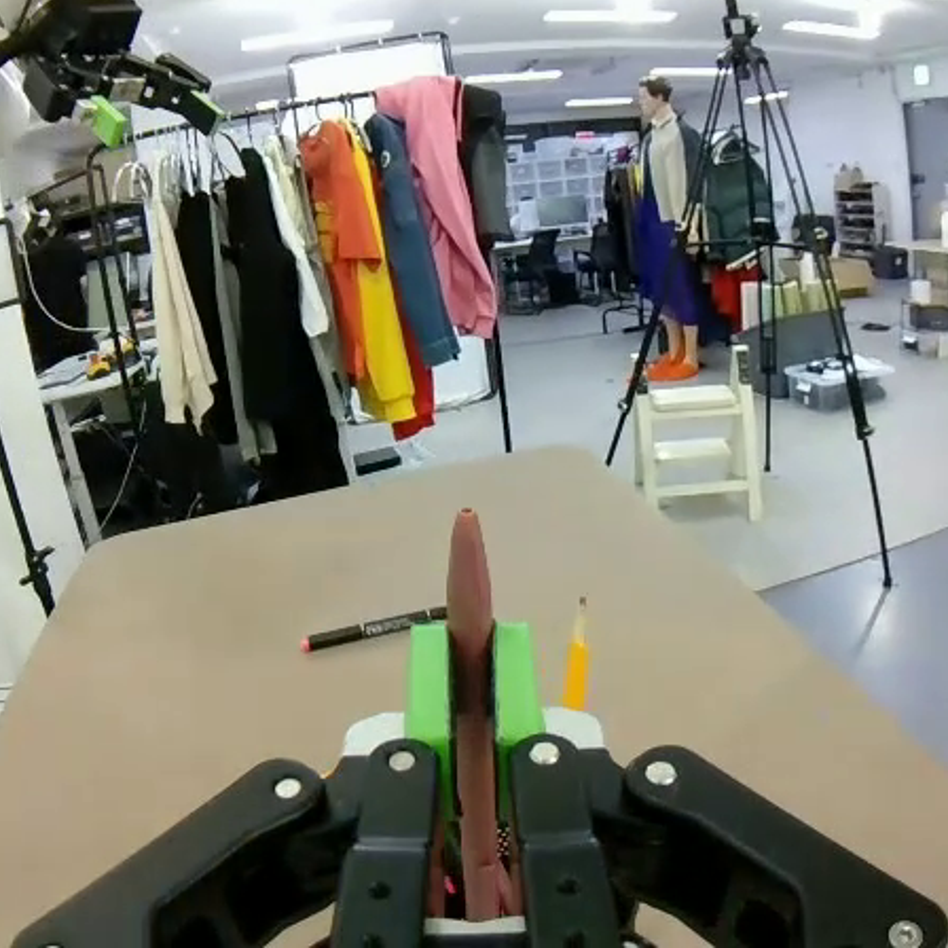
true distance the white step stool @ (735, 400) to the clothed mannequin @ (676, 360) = 193 centimetres.
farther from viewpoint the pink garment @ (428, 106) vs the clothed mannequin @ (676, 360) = The clothed mannequin.
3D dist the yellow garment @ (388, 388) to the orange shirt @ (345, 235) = 39 centimetres.
